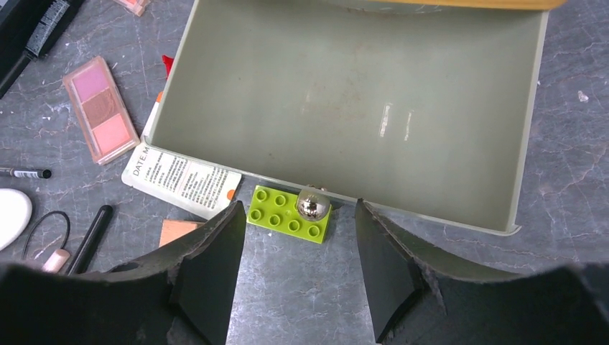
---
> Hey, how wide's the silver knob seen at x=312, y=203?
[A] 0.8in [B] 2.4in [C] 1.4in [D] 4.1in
[A]
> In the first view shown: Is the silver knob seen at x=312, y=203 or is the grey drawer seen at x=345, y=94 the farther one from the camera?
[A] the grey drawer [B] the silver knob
[A]
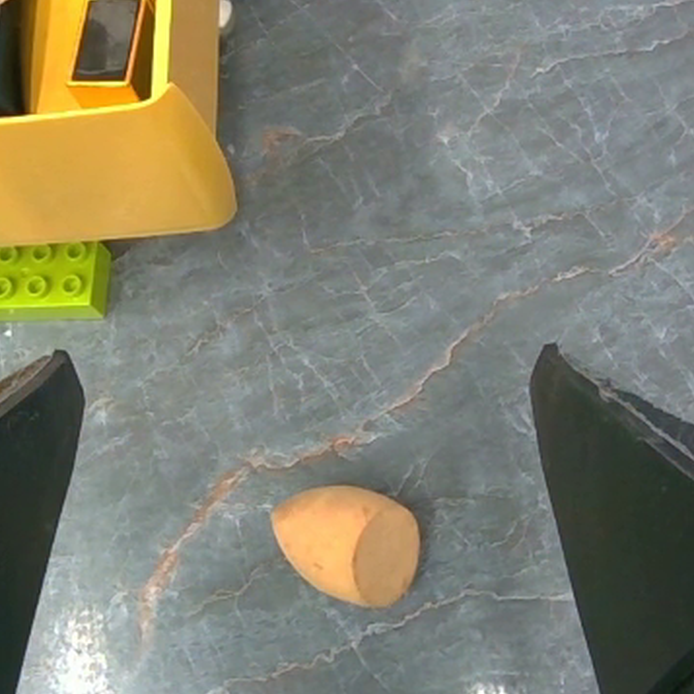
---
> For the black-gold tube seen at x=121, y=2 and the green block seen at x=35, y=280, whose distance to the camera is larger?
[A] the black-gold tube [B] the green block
[B]
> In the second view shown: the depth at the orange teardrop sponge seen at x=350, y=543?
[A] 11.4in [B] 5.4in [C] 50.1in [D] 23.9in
[A]
